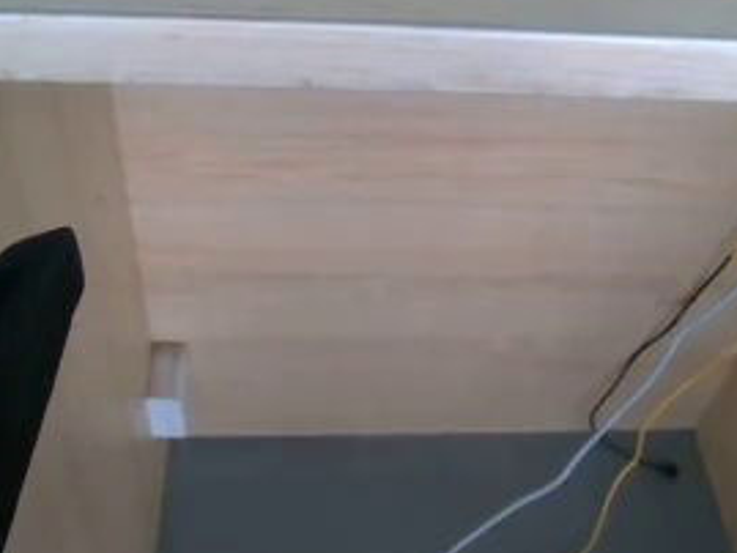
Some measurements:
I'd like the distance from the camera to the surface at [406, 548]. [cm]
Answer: Around 111.5 centimetres.
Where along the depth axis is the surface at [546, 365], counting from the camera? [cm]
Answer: Estimated at 114.4 centimetres.
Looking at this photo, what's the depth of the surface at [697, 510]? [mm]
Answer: 1184 millimetres.
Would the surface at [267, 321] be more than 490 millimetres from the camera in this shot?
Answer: Yes.
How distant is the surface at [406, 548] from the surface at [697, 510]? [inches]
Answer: Around 15.5 inches.
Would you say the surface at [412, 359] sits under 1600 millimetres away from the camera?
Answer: Yes.
